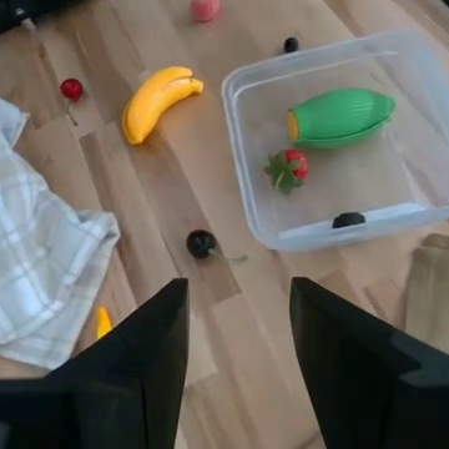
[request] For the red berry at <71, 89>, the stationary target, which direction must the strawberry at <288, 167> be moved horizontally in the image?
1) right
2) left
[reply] 2
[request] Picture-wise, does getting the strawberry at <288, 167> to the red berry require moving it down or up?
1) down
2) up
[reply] 2
